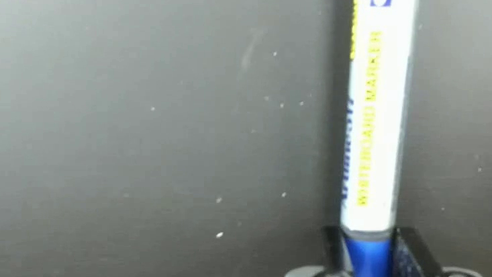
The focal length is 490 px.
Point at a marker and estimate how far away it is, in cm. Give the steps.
Position in the image: (370, 136)
Edge pixels: (345, 135), (401, 140)
Span in the image = sqrt((401 - 345)^2 + (140 - 135)^2) = 56 px
Actual span: about 1.7 cm
Distance from the camera = focal length * actual span / span in the image = 490 * 1.7 / 56 = 14.9 cm
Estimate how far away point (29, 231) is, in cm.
18.2
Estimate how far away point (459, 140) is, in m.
0.178
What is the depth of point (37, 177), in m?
0.177
